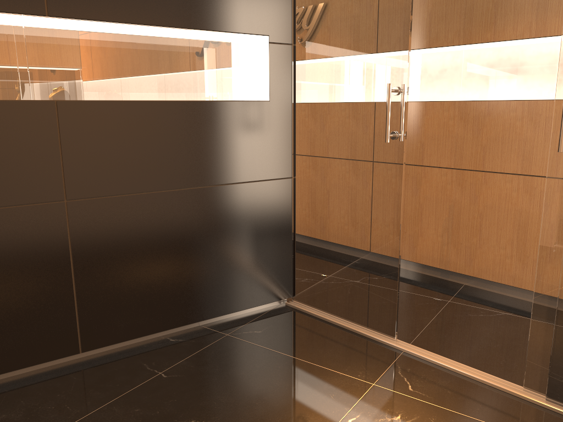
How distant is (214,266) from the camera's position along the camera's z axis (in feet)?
10.3

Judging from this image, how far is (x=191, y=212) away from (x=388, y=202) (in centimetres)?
119

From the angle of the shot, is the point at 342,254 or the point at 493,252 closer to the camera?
the point at 342,254

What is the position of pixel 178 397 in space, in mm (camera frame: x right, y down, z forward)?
(-510, 928, 2425)

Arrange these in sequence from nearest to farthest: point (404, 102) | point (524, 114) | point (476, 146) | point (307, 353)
point (404, 102), point (307, 353), point (524, 114), point (476, 146)

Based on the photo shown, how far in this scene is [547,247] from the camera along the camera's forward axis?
7.38 ft

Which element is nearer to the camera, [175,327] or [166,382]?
[166,382]

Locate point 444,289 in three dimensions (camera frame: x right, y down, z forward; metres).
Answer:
(1.28, 0.62, 3.84)

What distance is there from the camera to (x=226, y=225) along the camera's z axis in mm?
3147

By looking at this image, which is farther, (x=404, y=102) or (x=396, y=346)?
(x=396, y=346)

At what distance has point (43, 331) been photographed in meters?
2.62

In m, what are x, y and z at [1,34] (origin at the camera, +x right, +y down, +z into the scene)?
(-1.32, -0.83, 2.30)

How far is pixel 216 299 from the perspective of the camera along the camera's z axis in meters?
3.20

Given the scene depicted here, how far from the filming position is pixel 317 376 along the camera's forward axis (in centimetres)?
261

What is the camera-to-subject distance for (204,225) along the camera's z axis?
10.0 ft

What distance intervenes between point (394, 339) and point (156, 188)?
1684 mm

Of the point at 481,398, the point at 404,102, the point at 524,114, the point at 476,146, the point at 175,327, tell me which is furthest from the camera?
the point at 476,146

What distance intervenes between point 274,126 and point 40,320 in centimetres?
180

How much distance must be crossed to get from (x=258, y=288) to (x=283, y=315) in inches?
9.9

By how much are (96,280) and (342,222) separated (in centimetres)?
151

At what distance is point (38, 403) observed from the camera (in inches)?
93.8

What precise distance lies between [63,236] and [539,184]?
306 centimetres

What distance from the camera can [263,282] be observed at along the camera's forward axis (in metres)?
3.39
